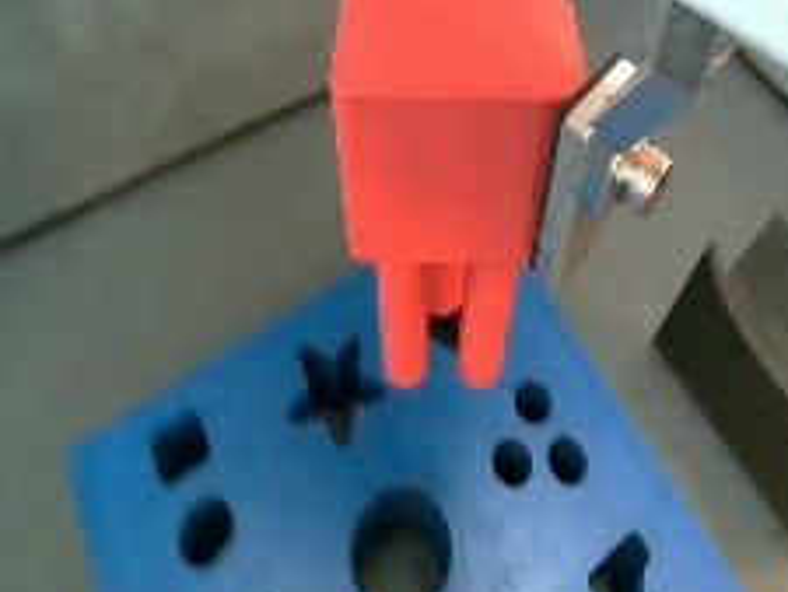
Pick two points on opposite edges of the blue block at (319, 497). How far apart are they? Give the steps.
Actual size ≈ 26.3 cm
Edge pixels: (78, 497), (677, 497)
Size in the image = 677 − 78 = 599 px
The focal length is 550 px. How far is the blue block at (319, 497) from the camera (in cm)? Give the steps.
Depth = focal length × actual size ÷ size in the image = 550 × 26.3 ÷ 599 = 24.1 cm
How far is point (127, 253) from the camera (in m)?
0.344
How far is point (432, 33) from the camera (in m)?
0.125
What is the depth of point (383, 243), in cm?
14.2
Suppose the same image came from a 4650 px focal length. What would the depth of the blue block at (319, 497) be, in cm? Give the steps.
Depth = focal length × actual size ÷ size in the image = 4650 × 26.3 ÷ 599 = 204.2 cm
